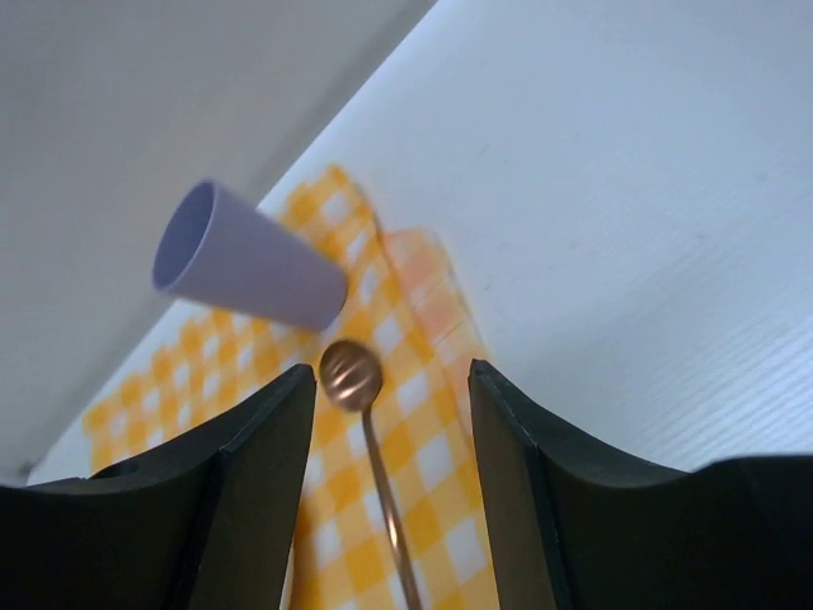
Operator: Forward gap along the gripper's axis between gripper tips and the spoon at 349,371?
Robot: 11 cm or so.
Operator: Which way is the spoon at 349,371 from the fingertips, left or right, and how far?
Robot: 3 cm to the left or so.
